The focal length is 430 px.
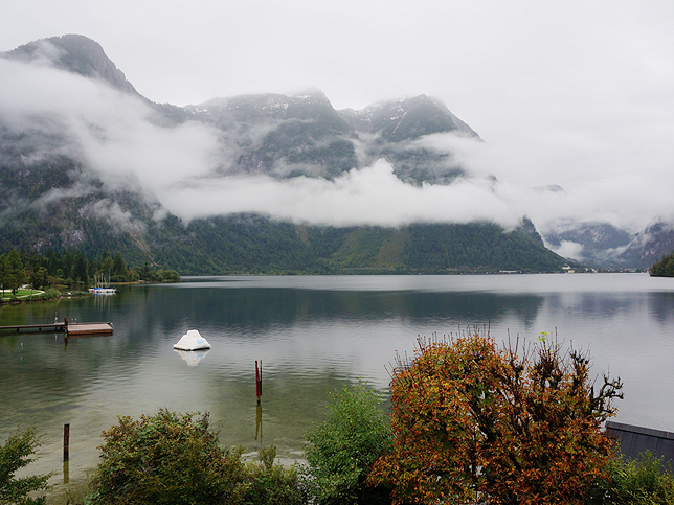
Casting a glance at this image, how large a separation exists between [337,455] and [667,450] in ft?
44.0

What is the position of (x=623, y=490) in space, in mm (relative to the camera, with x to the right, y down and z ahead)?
(8472, 7073, 12282)

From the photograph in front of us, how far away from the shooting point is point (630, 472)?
12.6m

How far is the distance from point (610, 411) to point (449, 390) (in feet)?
18.5

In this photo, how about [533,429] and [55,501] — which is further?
[55,501]

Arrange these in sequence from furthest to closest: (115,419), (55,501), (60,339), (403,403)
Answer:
(60,339), (115,419), (55,501), (403,403)

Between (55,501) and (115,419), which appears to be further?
(115,419)

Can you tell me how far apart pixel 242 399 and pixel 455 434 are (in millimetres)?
26782

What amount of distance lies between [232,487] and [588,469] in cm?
1083

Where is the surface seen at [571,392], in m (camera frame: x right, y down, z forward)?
(7.78, 4.65, 13.80)

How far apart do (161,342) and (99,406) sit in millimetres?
32439

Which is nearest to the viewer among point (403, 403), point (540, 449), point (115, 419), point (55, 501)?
point (540, 449)

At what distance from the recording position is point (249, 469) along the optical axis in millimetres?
16117

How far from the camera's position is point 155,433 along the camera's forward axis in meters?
14.6

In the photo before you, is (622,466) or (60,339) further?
(60,339)

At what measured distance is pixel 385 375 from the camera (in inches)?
1736

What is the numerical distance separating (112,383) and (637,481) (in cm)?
4281

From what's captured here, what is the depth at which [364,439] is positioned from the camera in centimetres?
1594

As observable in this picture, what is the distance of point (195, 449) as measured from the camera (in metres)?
13.5

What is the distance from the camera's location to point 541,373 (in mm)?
14308

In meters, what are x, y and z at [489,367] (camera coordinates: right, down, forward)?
(5.15, 3.90, 14.20)

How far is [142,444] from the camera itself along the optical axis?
14.3 meters

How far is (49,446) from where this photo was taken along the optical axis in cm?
2591
